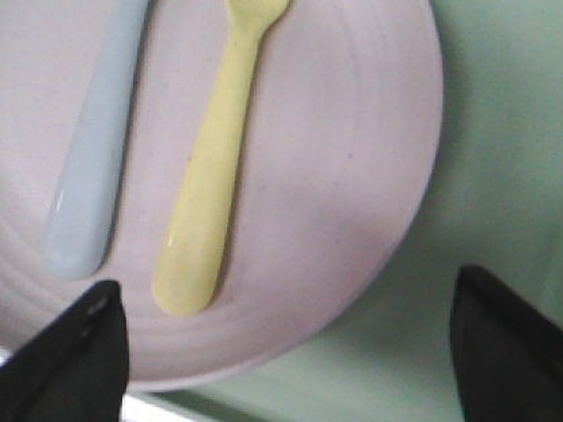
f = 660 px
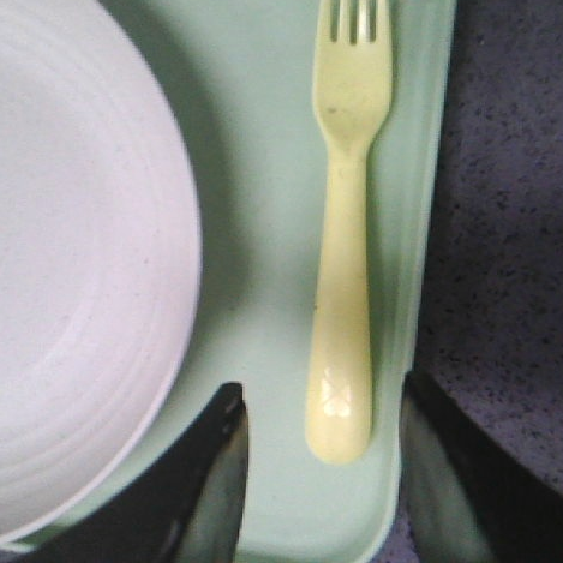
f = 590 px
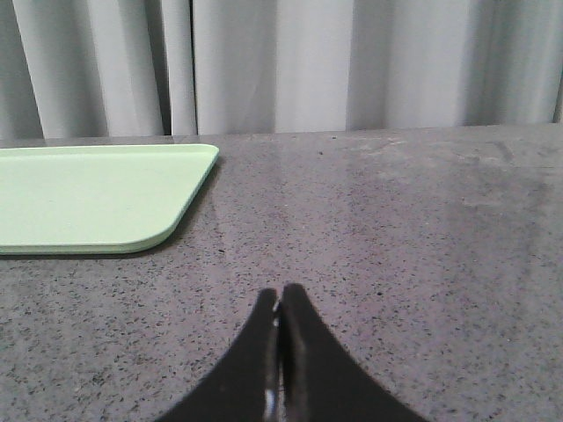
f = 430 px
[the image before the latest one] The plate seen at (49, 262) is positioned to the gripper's left.
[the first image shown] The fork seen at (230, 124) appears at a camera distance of 246 millimeters.
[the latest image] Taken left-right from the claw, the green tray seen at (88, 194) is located 199 millimeters left.
